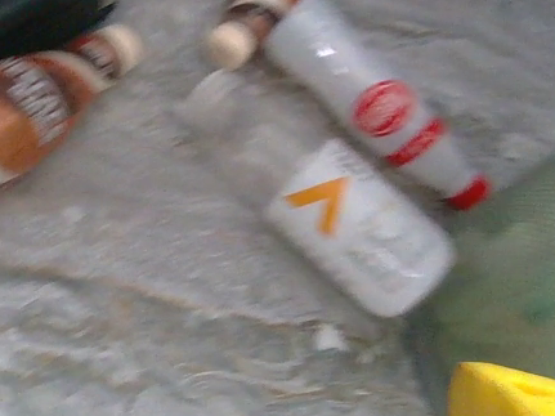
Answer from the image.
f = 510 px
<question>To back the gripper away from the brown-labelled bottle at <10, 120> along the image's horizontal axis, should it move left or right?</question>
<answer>right</answer>
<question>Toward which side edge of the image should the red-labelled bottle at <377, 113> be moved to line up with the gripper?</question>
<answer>left</answer>
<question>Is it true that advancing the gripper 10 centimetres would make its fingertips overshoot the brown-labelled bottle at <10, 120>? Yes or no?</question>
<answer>No</answer>
